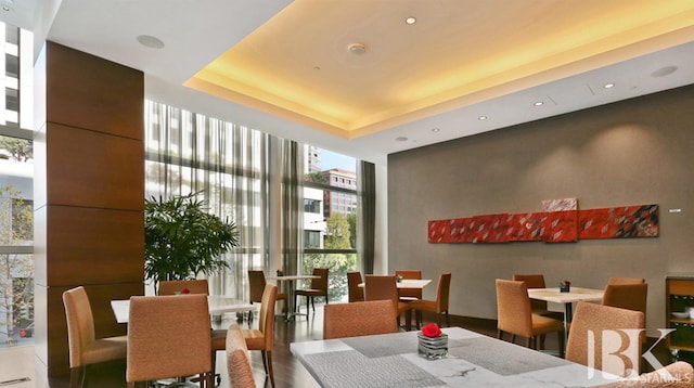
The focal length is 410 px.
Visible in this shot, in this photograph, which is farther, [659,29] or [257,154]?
[257,154]

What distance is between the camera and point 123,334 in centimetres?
441

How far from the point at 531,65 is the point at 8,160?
23.6 ft

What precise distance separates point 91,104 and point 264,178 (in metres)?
4.29

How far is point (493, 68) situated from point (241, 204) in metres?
5.18

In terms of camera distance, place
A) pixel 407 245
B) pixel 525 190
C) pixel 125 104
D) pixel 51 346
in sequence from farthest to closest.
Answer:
pixel 407 245 → pixel 525 190 → pixel 125 104 → pixel 51 346

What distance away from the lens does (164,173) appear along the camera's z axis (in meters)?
7.07

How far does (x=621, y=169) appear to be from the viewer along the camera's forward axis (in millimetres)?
5691

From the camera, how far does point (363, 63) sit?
216 inches

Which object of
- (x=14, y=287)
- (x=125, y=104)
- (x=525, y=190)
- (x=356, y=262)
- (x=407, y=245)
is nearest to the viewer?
(x=125, y=104)

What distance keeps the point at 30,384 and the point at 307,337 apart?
3.29 meters

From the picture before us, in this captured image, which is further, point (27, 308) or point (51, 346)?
point (27, 308)

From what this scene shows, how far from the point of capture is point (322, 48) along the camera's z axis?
5090 mm

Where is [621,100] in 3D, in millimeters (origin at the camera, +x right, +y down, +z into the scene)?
(3838, -1309, 5680)

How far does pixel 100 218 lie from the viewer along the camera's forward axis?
14.3ft

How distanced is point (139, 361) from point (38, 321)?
236cm

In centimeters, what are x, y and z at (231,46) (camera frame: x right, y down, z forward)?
(-121, -155, 426)

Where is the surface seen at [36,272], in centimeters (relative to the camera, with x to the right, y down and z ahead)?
(-346, 88, 454)

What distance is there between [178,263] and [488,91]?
15.7 feet

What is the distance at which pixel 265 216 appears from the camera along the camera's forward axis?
8.45m

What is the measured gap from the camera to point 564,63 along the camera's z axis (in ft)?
16.6

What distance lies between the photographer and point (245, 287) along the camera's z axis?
311 inches

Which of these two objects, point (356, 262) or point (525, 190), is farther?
point (356, 262)
